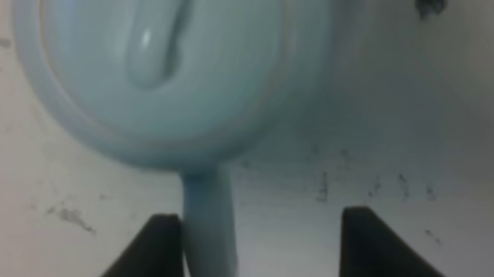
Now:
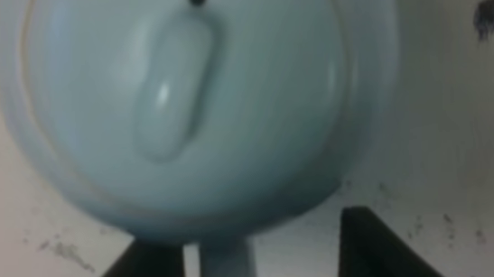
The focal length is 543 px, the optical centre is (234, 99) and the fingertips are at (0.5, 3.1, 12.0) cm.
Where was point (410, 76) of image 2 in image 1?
[363, 52]
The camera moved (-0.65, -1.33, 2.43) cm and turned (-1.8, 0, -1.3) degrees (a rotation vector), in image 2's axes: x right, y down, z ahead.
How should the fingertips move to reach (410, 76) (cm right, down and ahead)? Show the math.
Same point in image 1: (363, 52)
Lens distortion: small
Corrected for the turn = (363, 52) rotated by (1.8, 0, 1.3) degrees = (365, 38)
Shift in x = 365 - 410 = -45 px
Pixels from centre = 365 - 234 = 131 px
Depth = (focal length * move right - pixels from centre * move ahead) / shift = (543 * (-0.65) - 131 * 2.43) / (-45) = (-352.95 - 318.33) / (-45) = -671.28 / (-45) = 14.9 cm
Right of the camera = (x - centre x) * depth / focal length = (410 - 234) * 14.9 / 543 = 4.8 cm
Down from the camera = (y - centre y) * depth / focal length = (76 - 99) * 14.9 / 543 = -0.6 cm
Offset = (right, down, depth) - fingertips = (4.8, -0.6, 14.9) - (0.5, 3.1, 12.0) = (4.3, -3.7, 2.9) cm
Between the fingers? no
